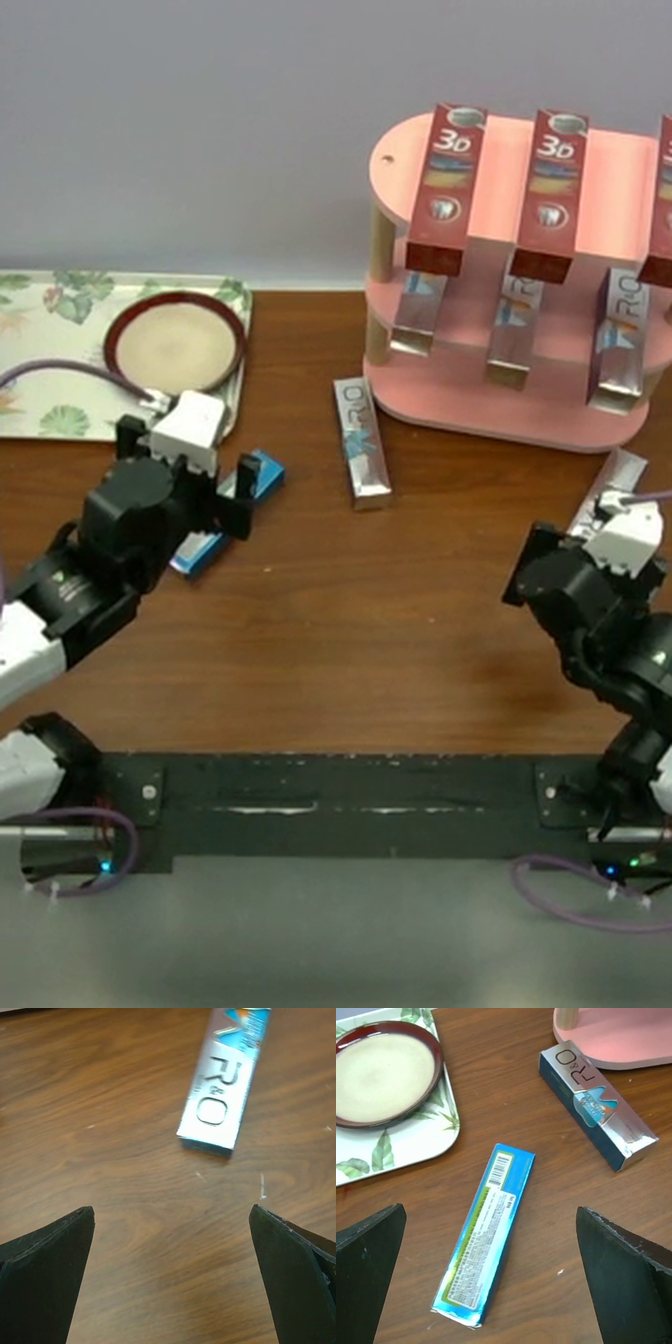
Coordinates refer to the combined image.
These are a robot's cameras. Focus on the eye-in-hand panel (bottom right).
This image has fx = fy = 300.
In a straight line, how far is the carton at column 486, row 1233 from the fingertips? [inches]
=> 6.4 inches
